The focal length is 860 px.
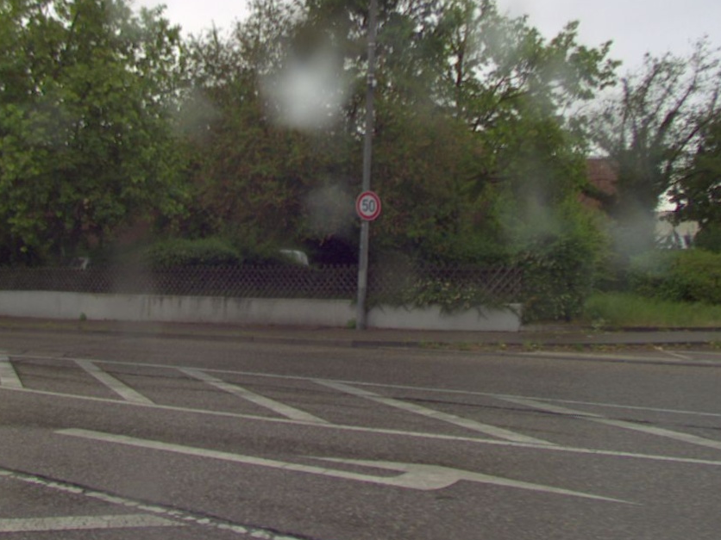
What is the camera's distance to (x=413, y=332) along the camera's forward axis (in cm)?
1788

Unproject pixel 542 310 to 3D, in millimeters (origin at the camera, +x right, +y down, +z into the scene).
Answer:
(3359, 748, 17158)

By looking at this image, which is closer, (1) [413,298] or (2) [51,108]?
(1) [413,298]

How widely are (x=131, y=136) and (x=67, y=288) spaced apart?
488cm

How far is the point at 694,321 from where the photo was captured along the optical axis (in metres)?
17.7

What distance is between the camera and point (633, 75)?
2201 centimetres

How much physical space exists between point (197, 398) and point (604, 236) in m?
10.1

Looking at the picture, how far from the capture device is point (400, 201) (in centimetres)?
1933

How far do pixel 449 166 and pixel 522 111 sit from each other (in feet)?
17.0

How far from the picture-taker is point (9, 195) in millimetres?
23621

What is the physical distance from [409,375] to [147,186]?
15163 mm

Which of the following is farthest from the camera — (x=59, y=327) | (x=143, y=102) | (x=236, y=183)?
(x=143, y=102)

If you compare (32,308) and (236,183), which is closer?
(236,183)

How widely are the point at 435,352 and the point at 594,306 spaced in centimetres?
432

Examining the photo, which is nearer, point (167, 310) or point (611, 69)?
point (167, 310)

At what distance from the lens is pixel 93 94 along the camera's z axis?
24.1 metres

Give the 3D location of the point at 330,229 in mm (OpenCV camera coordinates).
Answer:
(-715, -877, 19445)

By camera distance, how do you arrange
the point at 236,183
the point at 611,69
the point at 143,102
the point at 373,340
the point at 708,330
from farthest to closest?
the point at 143,102
the point at 611,69
the point at 236,183
the point at 708,330
the point at 373,340

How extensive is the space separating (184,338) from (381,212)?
494cm

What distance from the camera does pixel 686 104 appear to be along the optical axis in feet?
81.1

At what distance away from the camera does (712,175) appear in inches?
1022

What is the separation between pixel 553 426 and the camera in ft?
54.6

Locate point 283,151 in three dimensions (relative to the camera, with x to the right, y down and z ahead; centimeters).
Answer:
(-176, -257, 1916)
